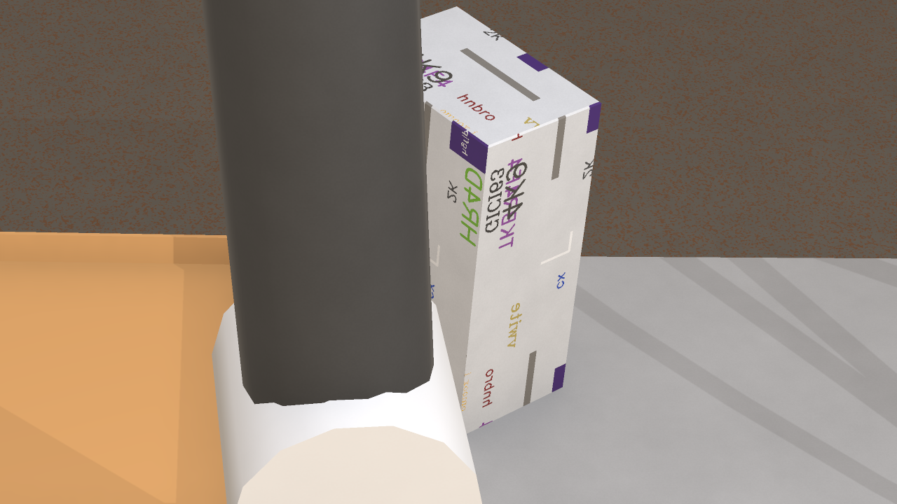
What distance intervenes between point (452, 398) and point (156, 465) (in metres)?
0.241

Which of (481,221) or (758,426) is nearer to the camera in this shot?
(481,221)

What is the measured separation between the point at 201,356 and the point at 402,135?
1.232 ft

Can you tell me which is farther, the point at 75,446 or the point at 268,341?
the point at 75,446

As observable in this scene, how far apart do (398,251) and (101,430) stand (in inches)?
12.72

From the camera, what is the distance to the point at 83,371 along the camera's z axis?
1.061 metres

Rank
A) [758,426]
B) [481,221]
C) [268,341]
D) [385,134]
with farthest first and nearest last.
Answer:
[758,426], [481,221], [268,341], [385,134]

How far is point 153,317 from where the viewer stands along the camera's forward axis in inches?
43.27

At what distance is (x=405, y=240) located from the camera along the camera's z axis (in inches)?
29.64

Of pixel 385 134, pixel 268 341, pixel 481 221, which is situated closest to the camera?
pixel 385 134

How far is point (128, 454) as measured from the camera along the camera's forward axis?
101.5 cm

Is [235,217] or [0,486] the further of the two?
[0,486]

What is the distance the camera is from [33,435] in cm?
102.1

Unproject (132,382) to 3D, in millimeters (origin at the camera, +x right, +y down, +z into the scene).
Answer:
(-152, 63, 1057)

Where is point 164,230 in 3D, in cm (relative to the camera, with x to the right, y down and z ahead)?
(-33.5, -2.5, 258.6)

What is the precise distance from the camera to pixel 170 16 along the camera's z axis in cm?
298.8

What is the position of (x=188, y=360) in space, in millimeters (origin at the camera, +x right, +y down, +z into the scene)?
(-128, 53, 1073)

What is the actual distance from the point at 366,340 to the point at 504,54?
0.281m

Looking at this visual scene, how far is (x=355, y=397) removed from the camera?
2.554 ft

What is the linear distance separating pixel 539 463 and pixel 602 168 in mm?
1747

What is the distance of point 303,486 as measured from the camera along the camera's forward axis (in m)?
0.780

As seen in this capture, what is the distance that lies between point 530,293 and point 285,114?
1.103 ft

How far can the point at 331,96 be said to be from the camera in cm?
70.2
